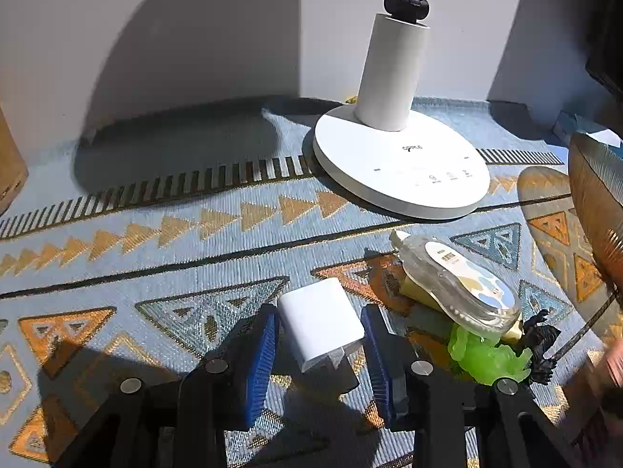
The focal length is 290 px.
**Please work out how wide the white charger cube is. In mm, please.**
27

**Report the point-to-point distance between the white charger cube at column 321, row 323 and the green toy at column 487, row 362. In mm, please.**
82

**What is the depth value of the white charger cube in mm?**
103

